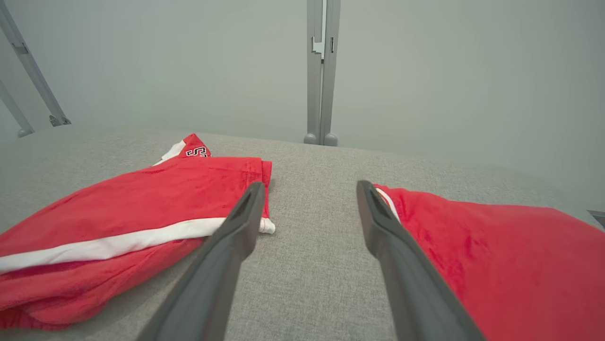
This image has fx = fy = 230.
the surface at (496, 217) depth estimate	21 cm
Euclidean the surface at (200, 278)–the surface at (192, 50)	66 cm
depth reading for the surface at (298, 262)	21 cm
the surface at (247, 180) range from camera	26 cm
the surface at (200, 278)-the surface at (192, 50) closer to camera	the surface at (200, 278)
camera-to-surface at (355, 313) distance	17 cm
